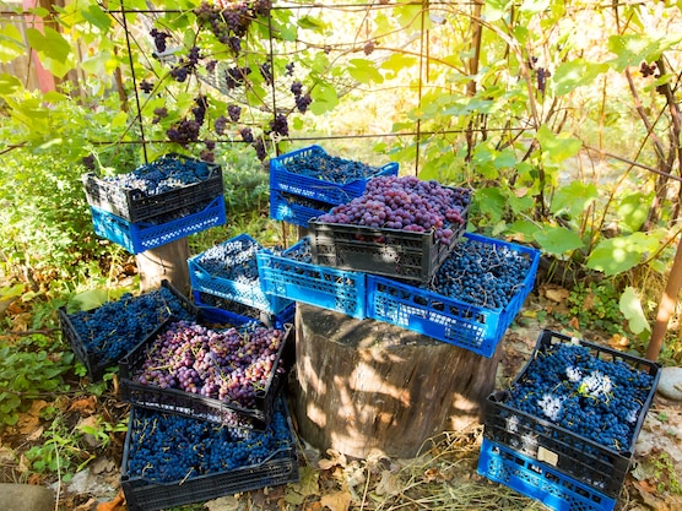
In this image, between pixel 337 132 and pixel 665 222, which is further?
pixel 337 132

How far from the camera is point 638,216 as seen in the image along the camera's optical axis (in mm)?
3058

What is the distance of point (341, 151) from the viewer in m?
6.80

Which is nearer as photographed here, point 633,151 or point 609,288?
point 609,288

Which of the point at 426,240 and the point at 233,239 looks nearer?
the point at 426,240

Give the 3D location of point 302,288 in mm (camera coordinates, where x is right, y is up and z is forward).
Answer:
(-195, -168, 2656)

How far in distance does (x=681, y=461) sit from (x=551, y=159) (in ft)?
5.69

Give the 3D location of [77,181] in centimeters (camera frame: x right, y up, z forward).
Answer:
(-199, 56, 400)

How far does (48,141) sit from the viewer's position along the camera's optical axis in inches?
128

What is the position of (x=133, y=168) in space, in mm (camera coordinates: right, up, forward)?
(-1748, 733, 4442)

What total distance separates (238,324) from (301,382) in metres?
0.80

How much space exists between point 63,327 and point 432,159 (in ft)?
9.43

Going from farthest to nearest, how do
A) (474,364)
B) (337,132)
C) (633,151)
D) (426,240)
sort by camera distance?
(337,132)
(633,151)
(474,364)
(426,240)

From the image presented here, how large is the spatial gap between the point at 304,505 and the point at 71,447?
4.20 feet

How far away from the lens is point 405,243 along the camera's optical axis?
2.28 m

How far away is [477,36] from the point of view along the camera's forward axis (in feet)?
13.3

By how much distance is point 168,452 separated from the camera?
260 cm

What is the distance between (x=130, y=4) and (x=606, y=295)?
3.93 meters

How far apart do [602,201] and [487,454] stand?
3.42 meters

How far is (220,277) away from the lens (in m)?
3.39

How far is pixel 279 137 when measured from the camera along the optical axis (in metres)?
3.85

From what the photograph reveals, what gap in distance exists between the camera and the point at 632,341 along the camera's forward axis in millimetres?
3525

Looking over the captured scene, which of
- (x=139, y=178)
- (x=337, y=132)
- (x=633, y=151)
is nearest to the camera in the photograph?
(x=139, y=178)
